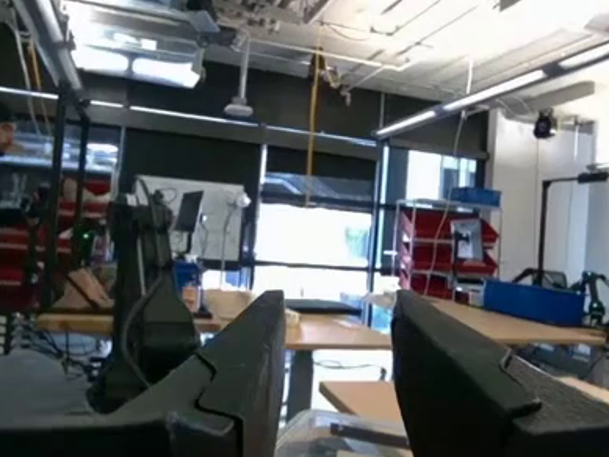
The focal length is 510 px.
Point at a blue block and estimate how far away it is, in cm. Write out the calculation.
Location: (526, 301)
Endpoints: (484, 296), (583, 311)
Apparent size = √((583 - 484)² + (311 - 296)²) = 100 px
Physical size ≈ 58.6 cm
Distance from the camera = focal length · physical size / apparent size = 510 · 58.6 / 100 = 298.9 cm
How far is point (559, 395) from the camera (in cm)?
6.4
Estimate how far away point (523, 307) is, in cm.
308.6
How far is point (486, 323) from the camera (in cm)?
286.9
